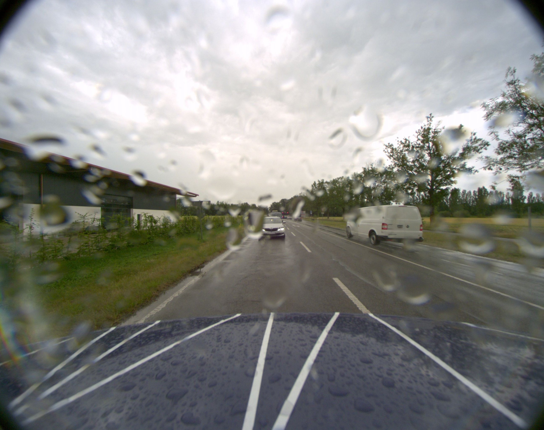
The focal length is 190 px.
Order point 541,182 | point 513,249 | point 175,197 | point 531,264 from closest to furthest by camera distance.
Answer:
point 531,264, point 513,249, point 541,182, point 175,197

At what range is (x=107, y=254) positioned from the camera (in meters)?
8.27

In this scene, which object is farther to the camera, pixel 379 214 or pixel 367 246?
pixel 367 246

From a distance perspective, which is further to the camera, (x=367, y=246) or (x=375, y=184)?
(x=375, y=184)

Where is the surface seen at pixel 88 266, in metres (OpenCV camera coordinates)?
(-6.78, 1.82, 7.02)

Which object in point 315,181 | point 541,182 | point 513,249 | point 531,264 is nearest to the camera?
point 531,264

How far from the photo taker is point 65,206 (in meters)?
21.7

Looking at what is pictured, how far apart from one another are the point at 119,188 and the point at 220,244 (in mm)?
28856

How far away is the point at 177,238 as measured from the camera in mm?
14142

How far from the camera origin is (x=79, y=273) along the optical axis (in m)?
6.45

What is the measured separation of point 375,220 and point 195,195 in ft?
146

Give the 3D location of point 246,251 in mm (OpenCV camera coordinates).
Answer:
(-1255, 1587, 8912)

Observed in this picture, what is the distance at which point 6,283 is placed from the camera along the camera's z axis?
16.7 ft

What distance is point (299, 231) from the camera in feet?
59.2

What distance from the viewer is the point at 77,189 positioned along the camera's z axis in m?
23.0

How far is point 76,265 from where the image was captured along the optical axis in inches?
269

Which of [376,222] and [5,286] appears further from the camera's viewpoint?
[376,222]

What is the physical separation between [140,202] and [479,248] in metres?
42.1

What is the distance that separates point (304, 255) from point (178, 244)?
9.04m

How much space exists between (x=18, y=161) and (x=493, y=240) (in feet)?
129

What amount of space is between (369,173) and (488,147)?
51.1 ft

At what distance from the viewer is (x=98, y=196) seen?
25.8 meters

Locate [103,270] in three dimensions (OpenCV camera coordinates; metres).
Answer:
(-6.24, 1.96, 7.03)
